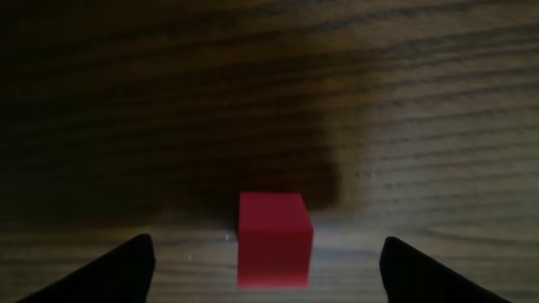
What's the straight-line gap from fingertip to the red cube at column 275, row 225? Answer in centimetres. About 1.2 centimetres.
